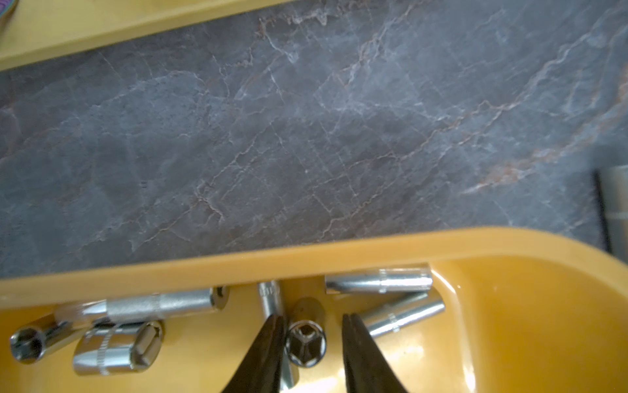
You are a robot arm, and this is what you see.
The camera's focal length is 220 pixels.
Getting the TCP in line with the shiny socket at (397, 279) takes 4 cm to the right and 1 cm up.
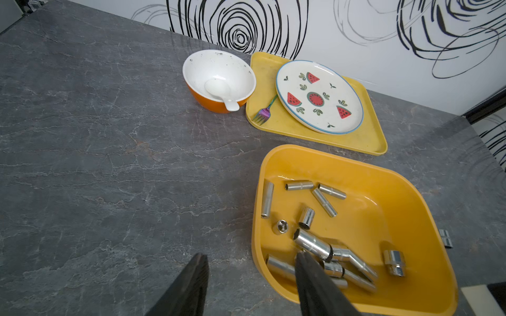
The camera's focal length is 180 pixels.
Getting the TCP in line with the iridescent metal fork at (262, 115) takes 2 cm to the right and 1 cm up.
